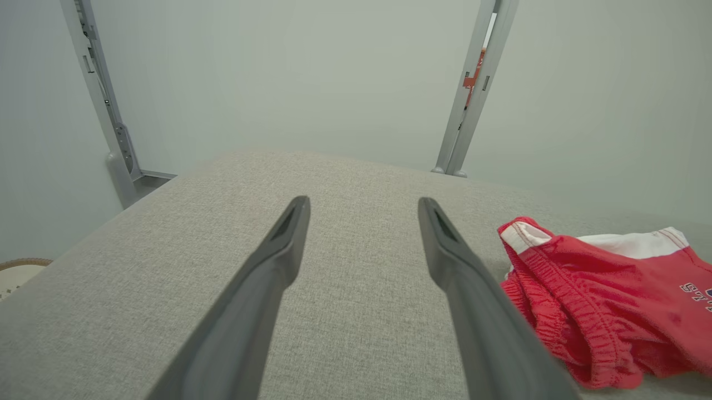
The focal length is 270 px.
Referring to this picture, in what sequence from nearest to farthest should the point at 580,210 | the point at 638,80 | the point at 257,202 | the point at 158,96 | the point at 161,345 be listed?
the point at 161,345 < the point at 257,202 < the point at 580,210 < the point at 638,80 < the point at 158,96

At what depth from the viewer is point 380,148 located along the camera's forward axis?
0.77 m

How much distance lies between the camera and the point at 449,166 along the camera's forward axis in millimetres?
773

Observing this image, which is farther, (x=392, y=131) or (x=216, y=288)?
(x=392, y=131)

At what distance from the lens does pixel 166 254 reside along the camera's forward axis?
24.8 centimetres

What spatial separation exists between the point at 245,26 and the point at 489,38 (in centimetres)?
57.8

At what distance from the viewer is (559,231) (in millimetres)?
329

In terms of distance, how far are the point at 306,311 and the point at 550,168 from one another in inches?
31.25

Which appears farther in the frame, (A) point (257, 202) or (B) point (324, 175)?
(B) point (324, 175)

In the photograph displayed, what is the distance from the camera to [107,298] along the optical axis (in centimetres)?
20.6

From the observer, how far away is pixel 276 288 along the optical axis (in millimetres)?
74

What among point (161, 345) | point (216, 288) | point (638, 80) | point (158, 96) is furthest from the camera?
point (158, 96)

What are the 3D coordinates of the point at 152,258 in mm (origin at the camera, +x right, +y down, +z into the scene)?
(-185, 62, 244)

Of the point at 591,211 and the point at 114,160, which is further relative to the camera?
the point at 114,160

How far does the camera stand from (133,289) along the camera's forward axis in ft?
0.70

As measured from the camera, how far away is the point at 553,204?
15.69 inches

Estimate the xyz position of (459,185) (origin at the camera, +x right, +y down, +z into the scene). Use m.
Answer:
(0.158, -0.007, 0.414)

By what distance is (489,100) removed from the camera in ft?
2.20

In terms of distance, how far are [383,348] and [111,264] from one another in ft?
0.81

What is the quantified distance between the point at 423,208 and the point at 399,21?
0.65 m

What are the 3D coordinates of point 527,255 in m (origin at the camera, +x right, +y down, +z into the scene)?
(0.136, 0.051, 0.212)

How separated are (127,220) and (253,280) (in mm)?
319

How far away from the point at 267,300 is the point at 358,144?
0.72 meters
